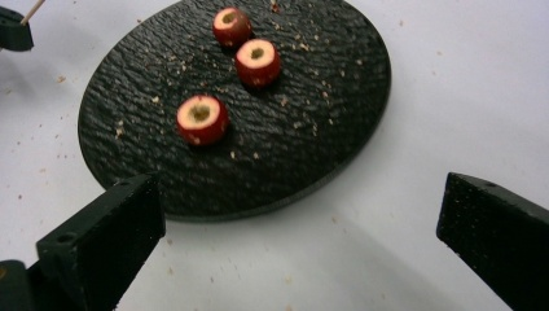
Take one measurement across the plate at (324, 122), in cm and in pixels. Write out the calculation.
Physical size: about 19.6 cm
Edge pixels: (80, 110), (382, 110)
Size in pixels = 382 - 80 = 302 px
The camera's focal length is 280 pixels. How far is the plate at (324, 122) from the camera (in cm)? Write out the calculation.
Depth = focal length * physical size / size in pixels = 280 * 19.6 / 302 = 18.2 cm
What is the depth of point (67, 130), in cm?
21.6
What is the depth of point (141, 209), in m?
0.077
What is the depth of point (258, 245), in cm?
15.2
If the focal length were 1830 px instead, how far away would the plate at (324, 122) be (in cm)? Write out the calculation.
Depth = focal length * physical size / size in pixels = 1830 * 19.6 / 302 = 118.8 cm
